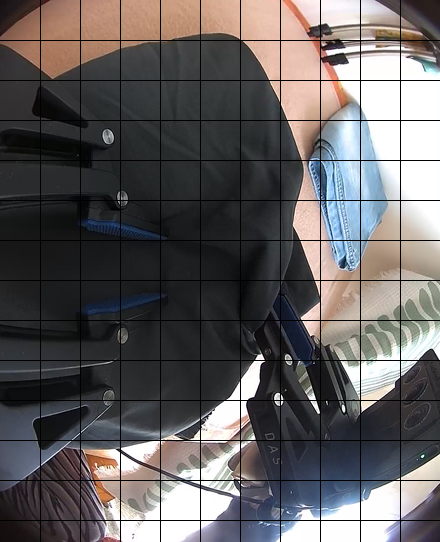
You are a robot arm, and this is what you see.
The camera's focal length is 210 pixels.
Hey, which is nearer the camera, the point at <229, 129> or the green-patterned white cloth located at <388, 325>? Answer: Between the point at <229, 129> and the green-patterned white cloth located at <388, 325>, the one more in the foreground is the point at <229, 129>.
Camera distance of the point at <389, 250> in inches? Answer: The distance from the camera to the point at <389, 250> is 16.9 in.
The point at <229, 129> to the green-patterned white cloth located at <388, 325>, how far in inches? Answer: The distance separating the point at <229, 129> and the green-patterned white cloth located at <388, 325> is roughly 20.0 in.
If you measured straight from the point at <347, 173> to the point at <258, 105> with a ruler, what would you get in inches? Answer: The Euclidean distance from the point at <347, 173> to the point at <258, 105> measures 7.3 in.
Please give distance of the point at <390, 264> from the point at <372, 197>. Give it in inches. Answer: Between the point at <390, 264> and the point at <372, 197>, the distance is 10.7 in.
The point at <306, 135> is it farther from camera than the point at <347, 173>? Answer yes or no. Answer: No.
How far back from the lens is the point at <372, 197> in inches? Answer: The point at <372, 197> is at a depth of 12.0 in.
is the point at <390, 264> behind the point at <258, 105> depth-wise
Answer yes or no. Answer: Yes.
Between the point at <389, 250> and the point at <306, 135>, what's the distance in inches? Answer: distance from the point at <389, 250> to the point at <306, 135> is roughly 18.0 in
